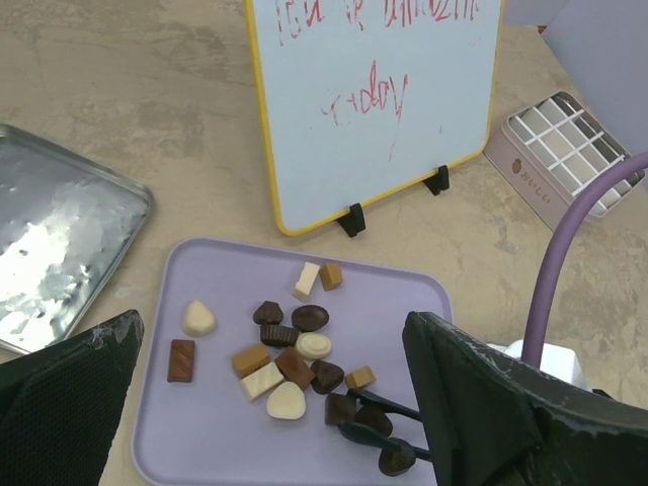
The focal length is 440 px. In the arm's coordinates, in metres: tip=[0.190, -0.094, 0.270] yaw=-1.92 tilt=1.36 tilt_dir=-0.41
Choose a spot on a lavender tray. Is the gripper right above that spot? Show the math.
Lavender tray: at (205, 436)
Spot straight below the gripper: (212, 424)
Gap right in the image ≈ -0.006 m
Gap up in the image ≈ -0.010 m
Image right, in the arm's axes = (cos(yaw), sin(yaw)) = (cos(-1.92), sin(-1.92)) = (-0.342, -0.940)
Image up, in the arm's axes = (-sin(yaw), cos(yaw)) = (0.940, -0.342)
Move = gap right × image right + gap up × image up = -0.006 × (-0.342, -0.940) + (-0.010) × (0.940, -0.342) = (-0.007, 0.009) m
New position = tip + move = (0.190, -0.094) + (-0.007, 0.009) = (0.183, -0.085) m
Length of the move = √((-0.007)² + 0.009²) = 0.011 m
Lined up (within 0.02 m)? 0.011 < 0.02, so yes
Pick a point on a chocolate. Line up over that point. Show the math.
Chocolate: at (295, 354)
Spot straight below the gripper: (212, 424)
Gap right in the image ≈ 0.066 m
Gap up in the image ≈ 0.059 m
Image right, in the arm's axes = (cos(yaw), sin(yaw)) = (cos(-1.92), sin(-1.92)) = (-0.342, -0.940)
Image up, in the arm's axes = (-sin(yaw), cos(yaw)) = (0.940, -0.342)
Move = gap right × image right + gap up × image up = 0.066 × (-0.342, -0.940) + 0.059 × (0.940, -0.342) = (0.033, -0.082) m
New position = tip + move = (0.190, -0.094) + (0.033, -0.082) = (0.223, -0.176) m
Length of the move = √(0.033² + (-0.082)²) = 0.088 m
Lined up already (within 0.02 m)? 0.088 ≥ 0.02, so no
